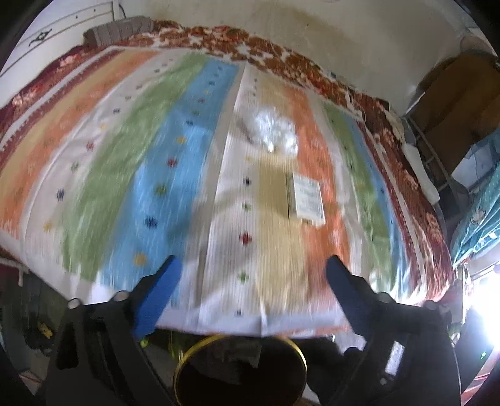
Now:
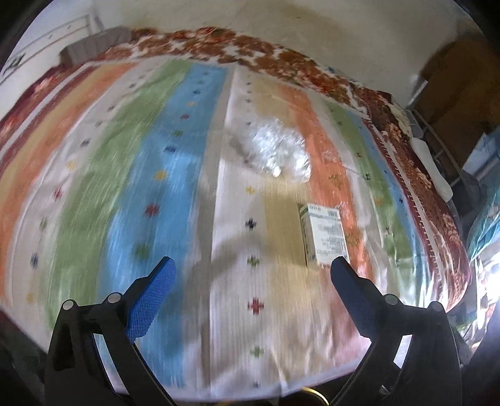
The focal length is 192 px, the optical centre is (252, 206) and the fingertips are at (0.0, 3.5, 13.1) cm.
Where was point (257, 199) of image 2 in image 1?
[254, 165]
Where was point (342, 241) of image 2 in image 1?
[320, 205]
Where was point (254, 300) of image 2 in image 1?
[245, 234]
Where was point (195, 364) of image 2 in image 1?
[190, 282]
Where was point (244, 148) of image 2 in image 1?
[247, 127]
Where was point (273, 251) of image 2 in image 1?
[263, 202]
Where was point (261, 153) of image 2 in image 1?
[260, 131]
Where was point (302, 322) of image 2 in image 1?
[282, 260]
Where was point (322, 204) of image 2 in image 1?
[305, 176]
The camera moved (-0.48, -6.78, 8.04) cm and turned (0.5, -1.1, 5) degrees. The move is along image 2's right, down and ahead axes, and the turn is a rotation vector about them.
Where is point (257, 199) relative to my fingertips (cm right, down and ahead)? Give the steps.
Same point in image 1: (254, 165)
Lens distortion: small
Corrected for the turn = (254, 165) rotated by (-0.5, 1.1, -5) degrees = (254, 167)
Parallax in y = 167 - 199 = -32 px
Pixels from centre = 167 - 206 = -39 px
Depth = (focal length · move down - pixels from centre · move ahead) / parallax = (192 · (-6.78) - (-39) · 8.04) / (-32) = (-1301.76 - (-313.56)) / (-32) = -988.2 / (-32) = 30.9 cm
Right of the camera = (x - centre x) · depth / focal length = (257 - 252) · 30.9 / 192 = 0.8 cm
Down from the camera = (y - centre y) · depth / focal length = (199 - 206) · 30.9 / 192 = -1.1 cm
From the fingertips = (right, down, depth) - fingertips = (0.8, -1.1, 30.9) - (0.0, 3.5, 13.1) = (0.8, -4.6, 17.8) cm
Between the fingers? no
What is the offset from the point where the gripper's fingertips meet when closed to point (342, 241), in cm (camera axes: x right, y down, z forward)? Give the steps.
Same point in image 1: (320, 205)
Lens distortion: too large to triangulate
Depth ≈ 28.2 cm
Right of the camera ≈ 14.4 cm
Down from the camera ≈ 5.6 cm
From the fingertips = (right, down, depth) - fingertips = (14.4, 5.6, 28.2) - (0.0, 3.5, 13.1) = (14.4, 2.1, 15.1) cm
Between the fingers? no
